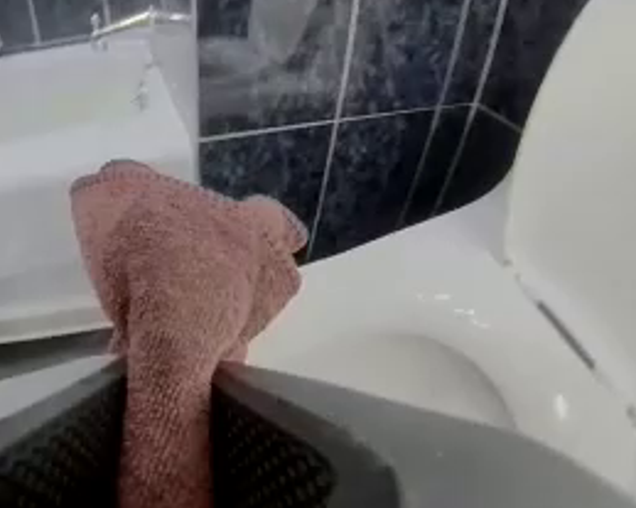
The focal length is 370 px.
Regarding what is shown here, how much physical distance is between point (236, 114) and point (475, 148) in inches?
21.13

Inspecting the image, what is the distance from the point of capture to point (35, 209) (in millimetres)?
451

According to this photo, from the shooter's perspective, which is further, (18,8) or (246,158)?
(18,8)

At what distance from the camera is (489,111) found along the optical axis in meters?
0.727

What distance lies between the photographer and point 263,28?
1.376 ft

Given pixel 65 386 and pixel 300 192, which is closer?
pixel 65 386

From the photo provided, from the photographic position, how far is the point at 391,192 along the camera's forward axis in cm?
80.3

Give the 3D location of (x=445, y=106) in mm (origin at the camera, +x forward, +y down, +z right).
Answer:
(704, -267, 256)

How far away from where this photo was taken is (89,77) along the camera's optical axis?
0.767 metres

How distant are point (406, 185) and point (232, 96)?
461mm

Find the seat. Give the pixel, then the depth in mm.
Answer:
(477, 357), 389 mm

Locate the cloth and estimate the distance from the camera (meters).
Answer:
(170,273), 0.096 meters

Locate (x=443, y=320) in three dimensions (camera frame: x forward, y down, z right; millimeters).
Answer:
(398, 67, 126)

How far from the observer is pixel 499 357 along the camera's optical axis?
38.2 cm

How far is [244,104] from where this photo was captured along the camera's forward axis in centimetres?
48.5

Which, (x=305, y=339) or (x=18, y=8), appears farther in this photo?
(x=18, y=8)

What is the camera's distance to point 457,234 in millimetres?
481

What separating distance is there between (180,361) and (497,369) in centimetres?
36.8

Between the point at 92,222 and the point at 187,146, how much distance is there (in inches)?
18.48
